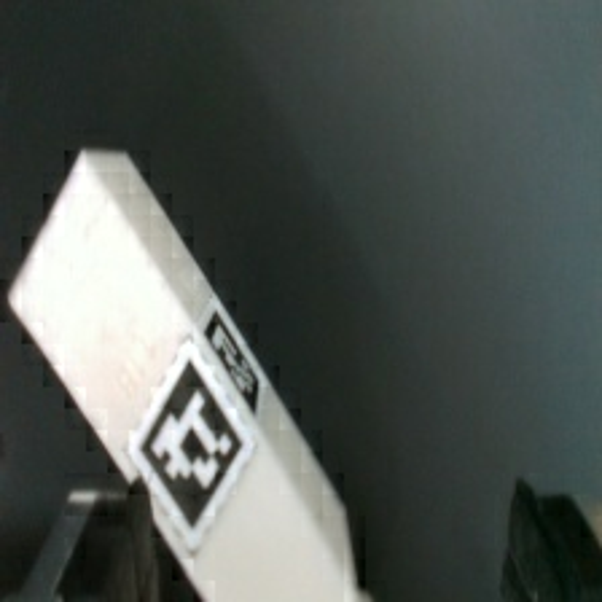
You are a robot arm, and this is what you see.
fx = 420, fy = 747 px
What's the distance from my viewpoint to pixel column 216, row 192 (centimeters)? That's 14.0 centimeters.
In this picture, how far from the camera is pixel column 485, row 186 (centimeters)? 14.3 centimeters or so.
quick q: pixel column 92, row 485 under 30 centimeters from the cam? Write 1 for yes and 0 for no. 1
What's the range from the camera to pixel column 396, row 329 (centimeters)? Its depth is about 14.6 centimeters.
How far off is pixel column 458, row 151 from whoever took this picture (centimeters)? About 14.2 centimeters from the camera.
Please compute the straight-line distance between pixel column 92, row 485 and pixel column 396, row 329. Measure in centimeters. My estimate is 10.9 centimeters.
